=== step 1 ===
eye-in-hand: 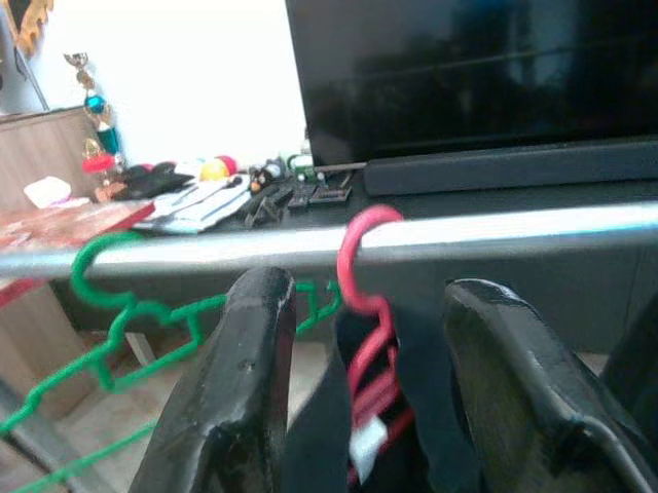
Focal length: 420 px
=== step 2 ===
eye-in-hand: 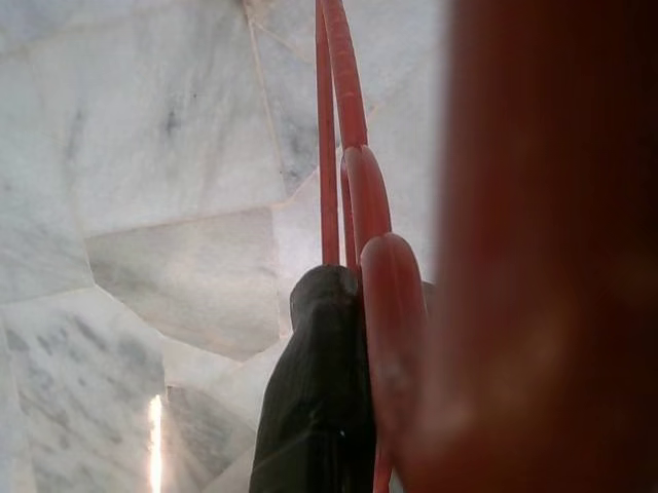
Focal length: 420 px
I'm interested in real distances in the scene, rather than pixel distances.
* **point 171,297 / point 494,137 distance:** 71.1 cm
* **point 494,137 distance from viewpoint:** 13.6 cm
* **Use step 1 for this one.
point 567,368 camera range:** 6.2 cm
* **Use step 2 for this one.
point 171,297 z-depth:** 74.7 cm
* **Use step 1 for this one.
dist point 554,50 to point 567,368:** 102.9 cm
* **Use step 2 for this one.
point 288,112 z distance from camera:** 64.3 cm
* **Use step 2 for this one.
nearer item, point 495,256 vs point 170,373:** Point 495,256
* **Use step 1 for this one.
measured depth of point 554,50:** 88.4 cm
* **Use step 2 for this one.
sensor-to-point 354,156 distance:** 11.7 cm
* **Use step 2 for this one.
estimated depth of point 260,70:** 64.2 cm
